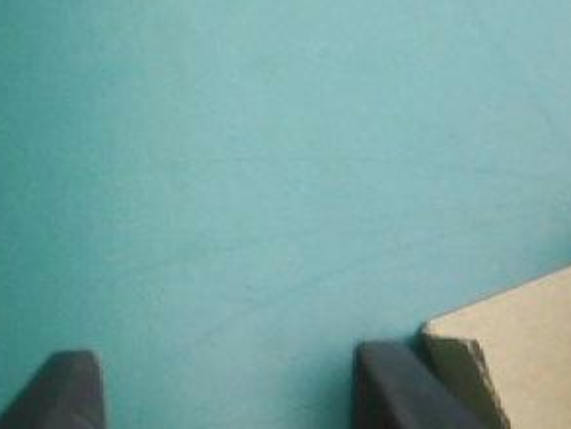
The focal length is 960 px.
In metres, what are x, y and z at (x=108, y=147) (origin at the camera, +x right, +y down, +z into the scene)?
(-0.058, -0.022, 0.314)

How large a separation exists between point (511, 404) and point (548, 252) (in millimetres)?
54

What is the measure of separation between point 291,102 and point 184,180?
47 mm

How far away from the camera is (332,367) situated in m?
0.315

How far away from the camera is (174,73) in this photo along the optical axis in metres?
0.324

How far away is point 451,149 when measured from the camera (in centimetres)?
34.1

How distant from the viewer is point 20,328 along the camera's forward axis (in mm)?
296

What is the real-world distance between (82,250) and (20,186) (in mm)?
29

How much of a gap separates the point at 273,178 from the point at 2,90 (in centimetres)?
9.4

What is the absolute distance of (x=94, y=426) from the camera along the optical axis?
111 millimetres

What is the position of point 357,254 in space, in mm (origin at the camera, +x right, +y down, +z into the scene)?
(24, 13, 325)

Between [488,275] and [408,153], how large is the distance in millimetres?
49

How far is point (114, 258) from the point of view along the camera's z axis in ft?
1.007

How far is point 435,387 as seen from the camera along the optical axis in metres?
0.103

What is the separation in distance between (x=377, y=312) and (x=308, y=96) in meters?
0.077

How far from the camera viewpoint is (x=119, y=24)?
324 millimetres

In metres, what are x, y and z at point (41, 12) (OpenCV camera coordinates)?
(-0.082, -0.068, 0.318)

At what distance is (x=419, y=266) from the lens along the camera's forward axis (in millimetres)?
329
